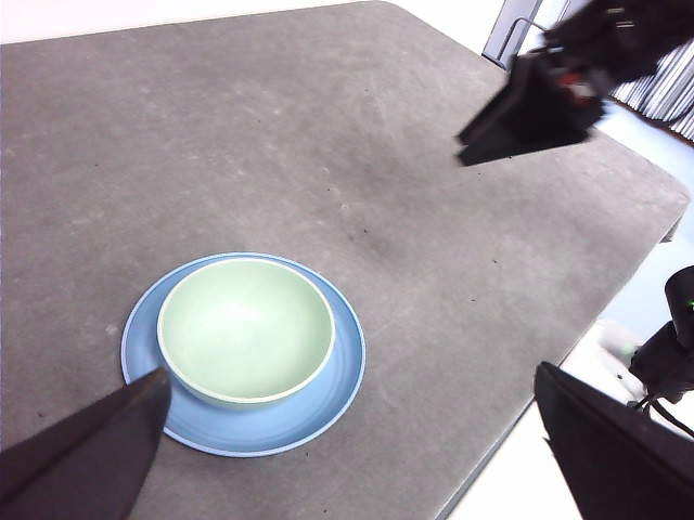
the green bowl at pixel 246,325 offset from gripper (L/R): left: 10.0 cm
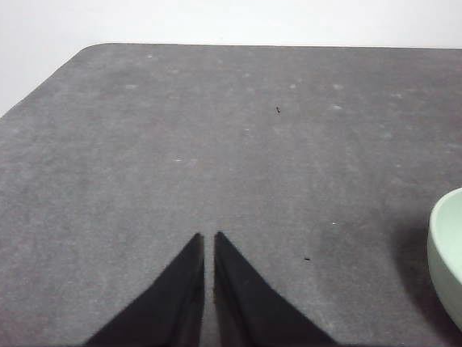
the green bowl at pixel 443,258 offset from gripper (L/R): right: 12.3 cm
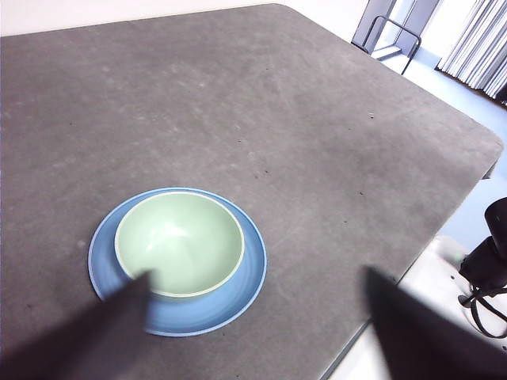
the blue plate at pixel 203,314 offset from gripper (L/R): left: 6.2 cm
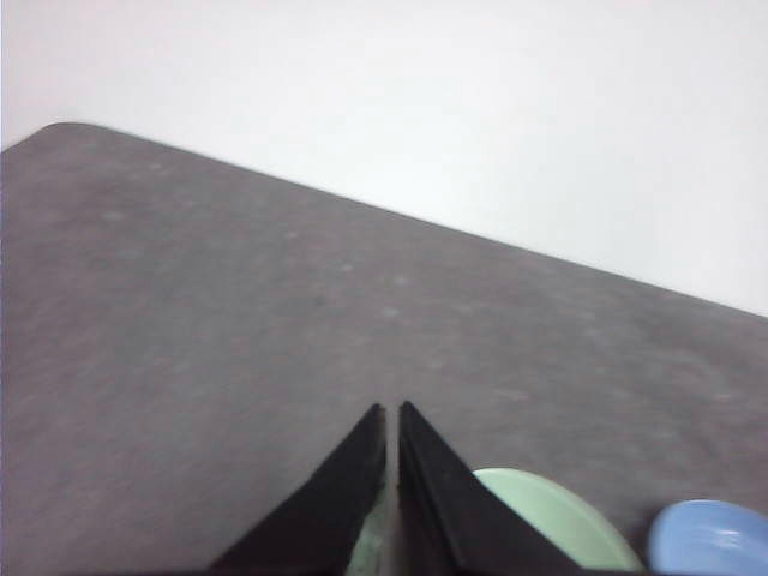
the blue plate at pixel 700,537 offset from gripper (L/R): right: 23.8 cm
